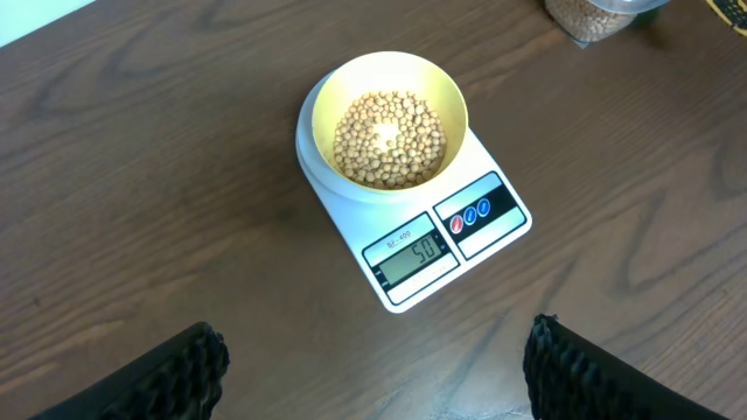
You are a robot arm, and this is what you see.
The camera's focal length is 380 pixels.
- Where does the pale yellow bowl seen at (383,124) sit laterally compared with the fingertips?
- right by 0.6 centimeters
- How far to go forward till I'm level with the white scale seen at (449,244)?
- approximately 21.0 centimeters
- How far does the white scale seen at (449,244) sit to either side of the jaws?
- right by 6.4 centimeters
